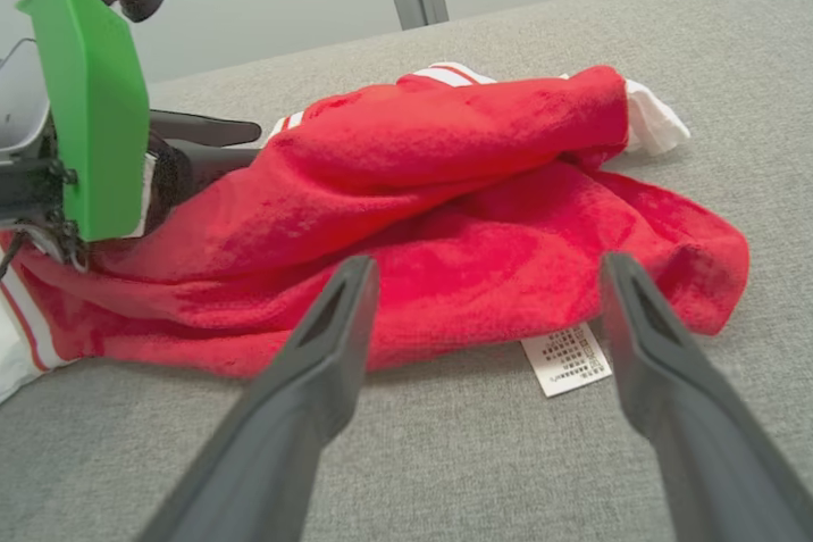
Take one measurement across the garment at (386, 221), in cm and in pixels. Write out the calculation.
True size ≈ 27.5 cm
Endpoints: (16, 260), (669, 192)
Apparent size = √((669 − 16)² + (260 − 192)²) = 657 px
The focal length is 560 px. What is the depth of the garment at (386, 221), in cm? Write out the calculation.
Depth = focal length × true size / apparent size = 560 × 27.5 / 657 = 23.4 cm
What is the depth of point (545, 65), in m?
0.364
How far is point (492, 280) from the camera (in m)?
0.214
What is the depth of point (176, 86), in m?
0.471
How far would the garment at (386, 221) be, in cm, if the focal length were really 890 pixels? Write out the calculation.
Depth = focal length × true size / apparent size = 890 × 27.5 / 657 = 37.3 cm
